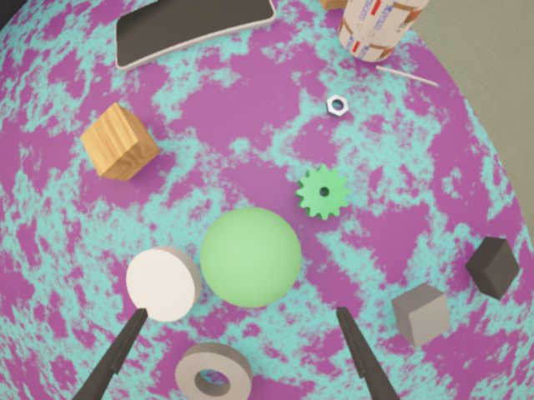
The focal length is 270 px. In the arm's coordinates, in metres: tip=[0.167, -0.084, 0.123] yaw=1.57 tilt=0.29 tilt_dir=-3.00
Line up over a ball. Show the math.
Ball: pixel (250, 257)
Spot straight below the gripper: (250, 280)
Offset right in the picture: about 0.001 m
Offset up in the picture: about 0.013 m
Picture right, in the arm's axes = (cos(yaw), sin(yaw)) = (cos(1.57), sin(1.57)) = (0.001, 1.000)
Picture up, in the arm's axes = (-sin(yaw), cos(yaw)) = (-1.000, 0.001)
Move = offset right * picture right + offset up * picture up = 0.001 * (0.001, 1.000) + 0.013 * (-1.000, 0.001) = (-0.013, 0.001) m
New position = tip + move = (0.167, -0.084) + (-0.013, 0.001) = (0.154, -0.083) m
Length of the move = sqrt((-0.013)^2 + 0.001^2) = 0.013 m
Lined up before moving (within 0.02 m)? 0.013 < 0.02, so yes
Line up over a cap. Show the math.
Cap: pixel (163, 282)
Spot straight below the gripper: (250, 280)
Offset right in the picture: about -0.071 m
Offset up in the picture: about -0.017 m
Picture right, in the arm's axes = (cos(yaw), sin(yaw)) = (cos(1.57), sin(1.57)) = (0.001, 1.000)
Picture up, in the arm's axes = (-sin(yaw), cos(yaw)) = (-1.000, 0.001)
Move = offset right * picture right + offset up * picture up = -0.071 * (0.001, 1.000) + (-0.017) * (-1.000, 0.001) = (0.017, -0.071) m
New position = tip + move = (0.167, -0.084) + (0.017, -0.071) = (0.184, -0.155) m
Length of the move = sqrt(0.017^2 + (-0.071)^2) = 0.073 m
Lined up before moving (within 0.02 m)? 0.073 >= 0.02, so no
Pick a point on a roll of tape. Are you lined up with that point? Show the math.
Roll of tape: pixel (217, 361)
Spot straight below the gripper: (250, 280)
Offset right in the picture: about -0.035 m
Offset up in the picture: about -0.085 m
Picture right, in the arm's axes = (cos(yaw), sin(yaw)) = (cos(1.57), sin(1.57)) = (0.001, 1.000)
Picture up, in the arm's axes = (-sin(yaw), cos(yaw)) = (-1.000, 0.001)
Move = offset right * picture right + offset up * picture up = -0.035 * (0.001, 1.000) + (-0.085) * (-1.000, 0.001) = (0.085, -0.035) m
New position = tip + move = (0.167, -0.084) + (0.085, -0.035) = (0.252, -0.119) m
Length of the move = sqrt(0.085^2 + (-0.035)^2) = 0.092 m
Lined up (within 0.02 m)? 0.092 >= 0.02, so no
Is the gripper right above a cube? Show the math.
Cube: pixel (118, 143)
Spot straight below the gripper: (250, 280)
Offset right in the picture: about -0.096 m
Offset up in the picture: about 0.088 m
Picture right, in the arm's axes = (cos(yaw), sin(yaw)) = (cos(1.57), sin(1.57)) = (0.001, 1.000)
Picture up, in the arm's axes = (-sin(yaw), cos(yaw)) = (-1.000, 0.001)
Move = offset right * picture right + offset up * picture up = -0.096 * (0.001, 1.000) + 0.088 * (-1.000, 0.001) = (-0.088, -0.096) m
New position = tip + move = (0.167, -0.084) + (-0.088, -0.096) = (0.079, -0.180) m
Length of the move = sqrt((-0.088)^2 + (-0.096)^2) = 0.130 m
Lined up (within 0.02 m)? 0.130 >= 0.02, so no
